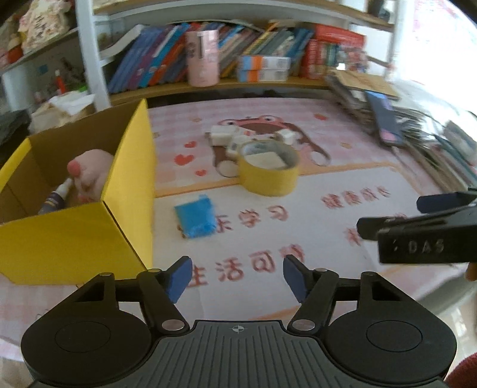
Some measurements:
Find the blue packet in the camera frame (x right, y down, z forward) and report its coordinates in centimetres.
-5.2, 1.3, 26.6

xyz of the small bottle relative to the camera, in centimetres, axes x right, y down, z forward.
-28.4, -1.0, 25.8

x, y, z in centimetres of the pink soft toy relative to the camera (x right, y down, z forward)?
-19.2, -4.1, 23.5

